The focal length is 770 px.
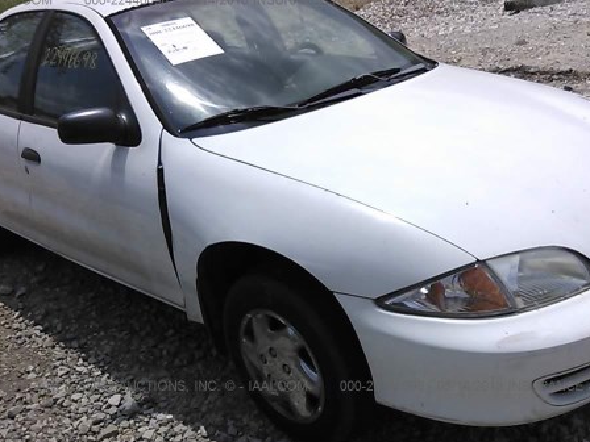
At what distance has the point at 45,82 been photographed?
151 inches

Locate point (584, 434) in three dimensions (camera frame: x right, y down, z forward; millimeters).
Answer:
(1027, 761, 2693)

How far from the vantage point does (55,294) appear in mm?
4402

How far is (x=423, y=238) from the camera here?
2339mm

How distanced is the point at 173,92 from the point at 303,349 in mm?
1207

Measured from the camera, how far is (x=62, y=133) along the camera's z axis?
3115 millimetres

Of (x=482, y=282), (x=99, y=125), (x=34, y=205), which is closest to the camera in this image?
(x=482, y=282)

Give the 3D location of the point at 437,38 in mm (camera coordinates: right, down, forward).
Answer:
(1746, -2228, 9394)

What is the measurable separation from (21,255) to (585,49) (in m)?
5.61

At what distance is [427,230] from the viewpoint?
92.8 inches

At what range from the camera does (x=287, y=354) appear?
108 inches

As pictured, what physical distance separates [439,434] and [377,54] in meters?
1.82

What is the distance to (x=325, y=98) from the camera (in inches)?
128

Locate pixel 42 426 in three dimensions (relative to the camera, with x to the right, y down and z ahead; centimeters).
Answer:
(-107, 88, 333)

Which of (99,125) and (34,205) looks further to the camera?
(34,205)

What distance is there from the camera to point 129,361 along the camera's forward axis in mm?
3681

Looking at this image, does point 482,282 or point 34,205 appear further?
point 34,205

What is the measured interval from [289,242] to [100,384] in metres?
1.47

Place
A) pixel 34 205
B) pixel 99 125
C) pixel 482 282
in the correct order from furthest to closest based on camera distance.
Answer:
pixel 34 205
pixel 99 125
pixel 482 282

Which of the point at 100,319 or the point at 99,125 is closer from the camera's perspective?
the point at 99,125

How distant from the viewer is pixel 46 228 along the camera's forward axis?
12.8 feet

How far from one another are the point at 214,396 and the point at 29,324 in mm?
1384

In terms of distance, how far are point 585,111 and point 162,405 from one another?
7.22ft
